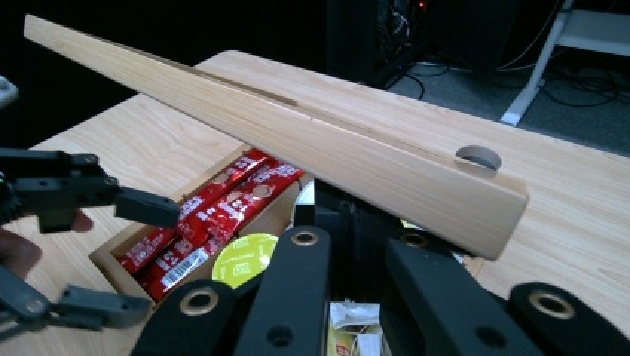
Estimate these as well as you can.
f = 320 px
distance between the surface at <247, 211> and the surface at <312, 300> = 20 cm.
the surface at <247, 211> camera depth = 25 cm.
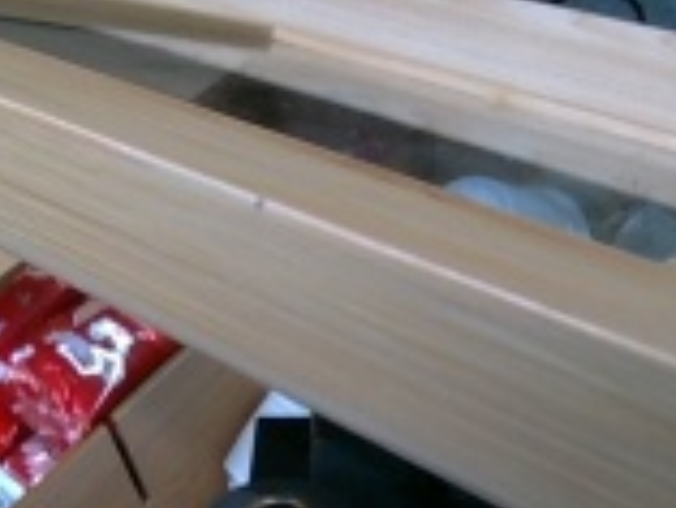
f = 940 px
distance between the lid at <381, 316> and the surface at <191, 325> = 2 cm.
the lid at <381, 316> camera depth = 7 cm.
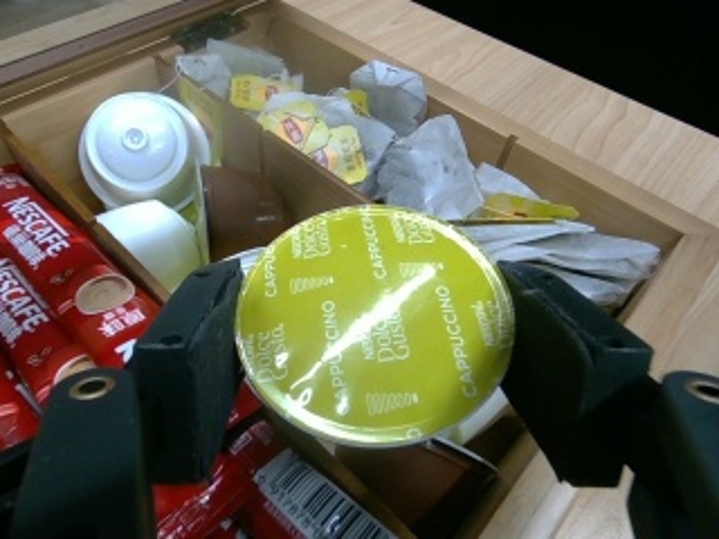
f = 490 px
distance between the surface at <243, 131> and the round yellow-lidded coffee capsule at <376, 320> = 14 cm.
the round yellow-lidded coffee capsule at <376, 320> camera depth = 8 cm.
